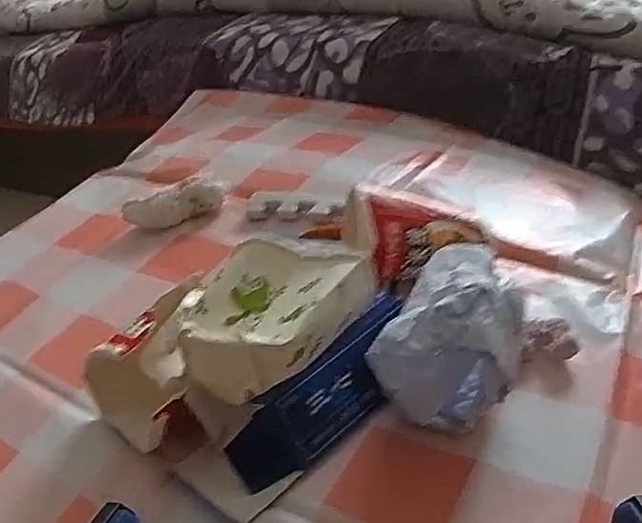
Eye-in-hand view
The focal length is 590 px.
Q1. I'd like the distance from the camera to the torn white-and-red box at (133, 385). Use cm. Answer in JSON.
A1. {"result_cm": 28}

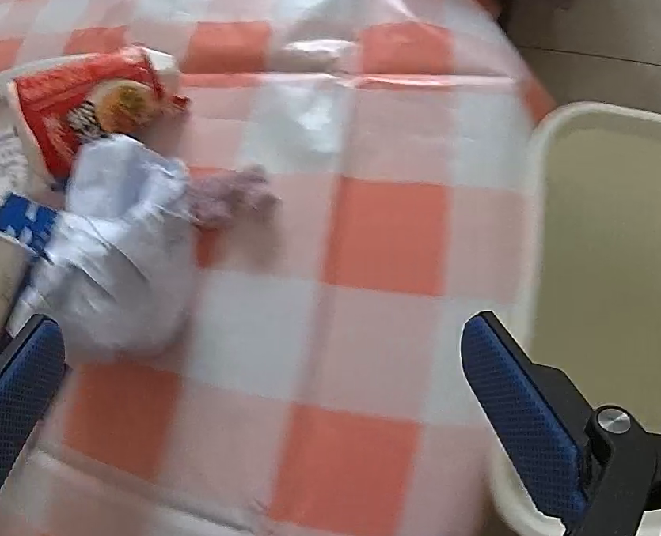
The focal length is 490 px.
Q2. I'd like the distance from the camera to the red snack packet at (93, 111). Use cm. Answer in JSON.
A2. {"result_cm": 24}

